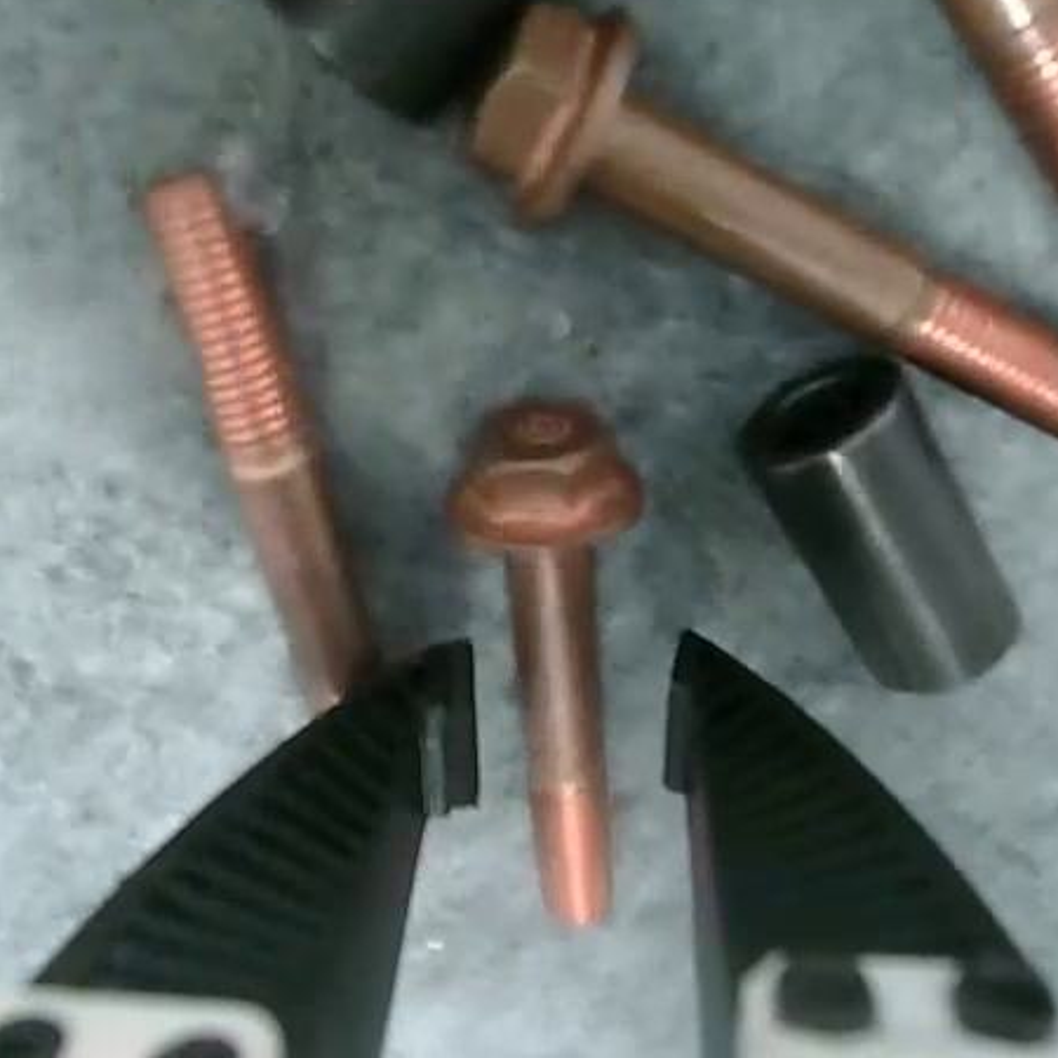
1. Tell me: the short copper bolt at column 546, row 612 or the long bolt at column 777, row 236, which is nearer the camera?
The long bolt.
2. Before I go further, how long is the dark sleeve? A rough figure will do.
4 cm.
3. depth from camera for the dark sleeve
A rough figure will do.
10 cm.
